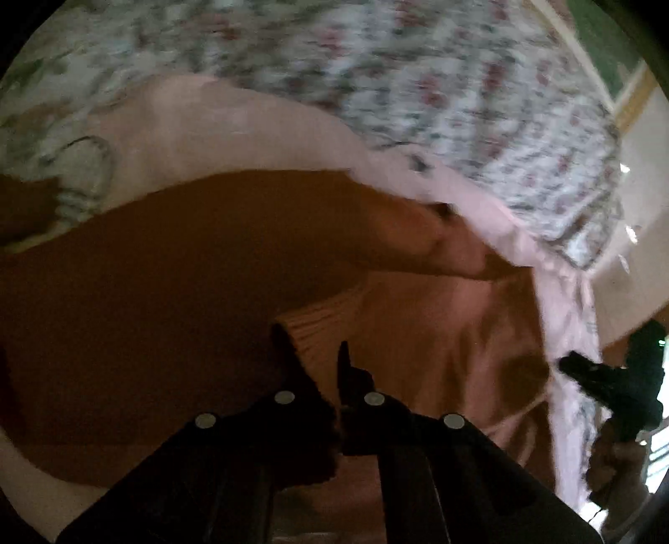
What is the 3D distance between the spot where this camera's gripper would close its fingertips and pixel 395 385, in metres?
0.061

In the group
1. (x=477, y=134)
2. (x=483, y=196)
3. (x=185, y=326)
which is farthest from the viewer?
(x=483, y=196)

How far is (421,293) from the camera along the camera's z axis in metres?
0.198

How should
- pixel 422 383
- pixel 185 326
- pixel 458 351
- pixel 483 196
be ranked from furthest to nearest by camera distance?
pixel 483 196
pixel 458 351
pixel 422 383
pixel 185 326

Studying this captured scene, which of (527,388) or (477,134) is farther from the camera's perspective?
(477,134)

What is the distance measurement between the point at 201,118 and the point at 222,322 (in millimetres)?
194

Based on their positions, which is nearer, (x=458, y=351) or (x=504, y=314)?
(x=458, y=351)

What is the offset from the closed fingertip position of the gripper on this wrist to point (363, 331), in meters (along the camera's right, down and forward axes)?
(0.023, -0.003, 0.033)

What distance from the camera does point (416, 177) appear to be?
273 mm

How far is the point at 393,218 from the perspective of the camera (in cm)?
22.6

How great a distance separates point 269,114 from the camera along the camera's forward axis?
0.222 meters

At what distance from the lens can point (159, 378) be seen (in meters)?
0.105

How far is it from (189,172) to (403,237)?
0.620ft

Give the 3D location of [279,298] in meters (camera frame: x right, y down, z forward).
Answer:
(-0.029, 0.010, 0.151)

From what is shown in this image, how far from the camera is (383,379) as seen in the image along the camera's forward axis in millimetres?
155

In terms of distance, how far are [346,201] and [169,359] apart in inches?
6.94

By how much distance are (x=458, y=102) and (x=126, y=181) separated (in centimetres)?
39.2

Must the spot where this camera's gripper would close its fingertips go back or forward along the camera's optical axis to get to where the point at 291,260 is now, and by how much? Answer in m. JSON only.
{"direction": "forward", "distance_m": 0.037}

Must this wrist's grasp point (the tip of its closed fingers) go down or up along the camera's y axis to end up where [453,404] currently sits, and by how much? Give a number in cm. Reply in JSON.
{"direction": "down", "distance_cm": 6.1}

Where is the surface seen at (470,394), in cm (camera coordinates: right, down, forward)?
(11.9, 9.5, 18.0)

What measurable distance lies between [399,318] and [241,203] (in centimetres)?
14.0

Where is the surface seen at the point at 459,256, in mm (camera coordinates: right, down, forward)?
(134, -26, 242)

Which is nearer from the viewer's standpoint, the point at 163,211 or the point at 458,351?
the point at 163,211

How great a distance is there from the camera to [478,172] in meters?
0.351

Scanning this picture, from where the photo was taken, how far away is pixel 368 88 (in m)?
0.263

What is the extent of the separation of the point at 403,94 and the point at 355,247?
0.243 meters

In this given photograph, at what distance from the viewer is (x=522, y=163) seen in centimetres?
31.9
